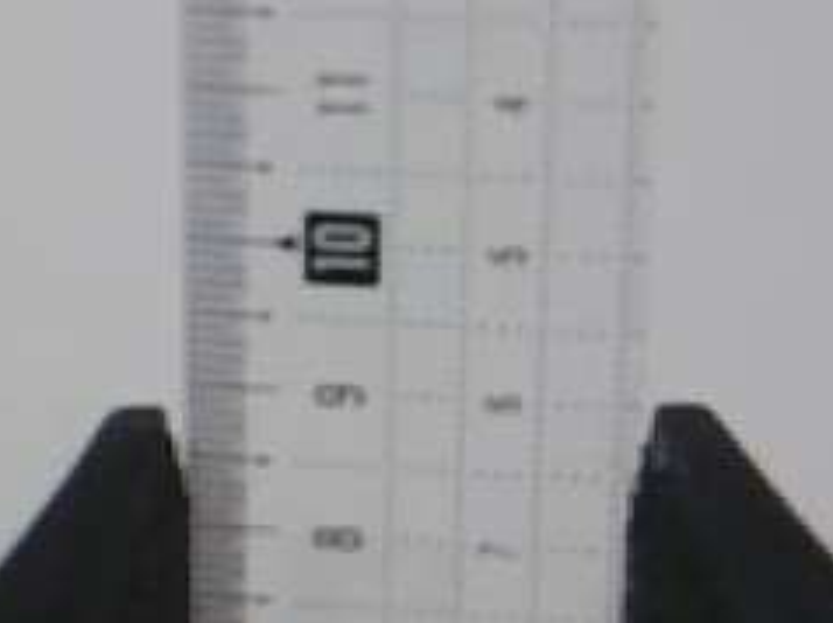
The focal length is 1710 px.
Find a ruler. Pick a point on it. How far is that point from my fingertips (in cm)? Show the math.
Where the fingertips would meet: at (400, 454), depth ≈ 12.1 cm
Ruler: at (411, 22), depth ≈ 10.7 cm
Ahead = object depth - fingertip depth = 10.7 - 12.1 = -1.4 cm
Right of the fingertips ≈ 0.1 cm
Down from the fingertips ≈ -3.0 cm
Distance = √(ahead² + right² + down²) = √((-1.4)² + 0.1² + (-3.0)²) = 3.3 cm
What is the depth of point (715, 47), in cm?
61.0
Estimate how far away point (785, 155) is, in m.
0.55
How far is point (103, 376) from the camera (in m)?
0.41
